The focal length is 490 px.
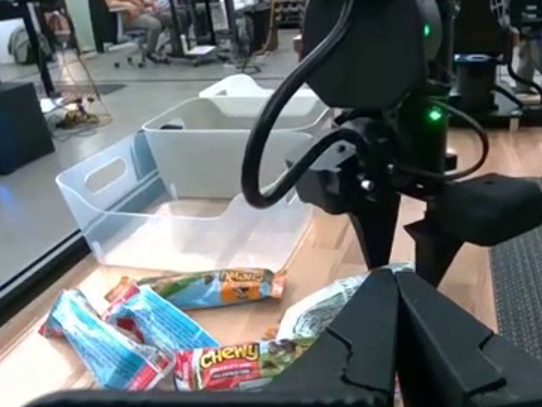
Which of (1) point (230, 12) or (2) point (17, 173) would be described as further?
(1) point (230, 12)

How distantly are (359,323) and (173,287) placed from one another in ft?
1.094

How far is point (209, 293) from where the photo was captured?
1.270 ft

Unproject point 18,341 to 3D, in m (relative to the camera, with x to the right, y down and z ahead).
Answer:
(-0.179, 0.101, 0.386)

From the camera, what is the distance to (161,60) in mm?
5217

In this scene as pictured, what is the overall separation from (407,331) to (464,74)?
0.661 m

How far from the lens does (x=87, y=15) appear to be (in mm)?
4889

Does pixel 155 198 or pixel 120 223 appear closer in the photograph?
pixel 120 223

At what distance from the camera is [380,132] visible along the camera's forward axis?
0.895 ft

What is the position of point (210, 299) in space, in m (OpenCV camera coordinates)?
(-0.044, 0.074, 0.387)

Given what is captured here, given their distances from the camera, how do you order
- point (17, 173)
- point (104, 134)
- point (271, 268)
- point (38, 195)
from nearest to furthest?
point (271, 268)
point (38, 195)
point (17, 173)
point (104, 134)

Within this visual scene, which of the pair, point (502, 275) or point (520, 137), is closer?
point (502, 275)

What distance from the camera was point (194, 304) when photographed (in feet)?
1.275

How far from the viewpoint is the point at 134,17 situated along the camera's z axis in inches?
195.22

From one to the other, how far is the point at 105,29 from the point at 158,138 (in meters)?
4.897

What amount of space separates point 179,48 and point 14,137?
235.8cm

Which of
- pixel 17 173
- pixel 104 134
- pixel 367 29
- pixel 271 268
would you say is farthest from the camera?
pixel 104 134

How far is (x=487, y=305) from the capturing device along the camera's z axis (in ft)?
1.075

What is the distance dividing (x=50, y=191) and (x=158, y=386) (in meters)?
2.826

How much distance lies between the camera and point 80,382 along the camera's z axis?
33.4cm

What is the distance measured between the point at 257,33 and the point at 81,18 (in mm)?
1612

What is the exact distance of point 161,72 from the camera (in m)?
5.179

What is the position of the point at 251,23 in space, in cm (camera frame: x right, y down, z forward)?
(-17.3, -182.0, 504.4)
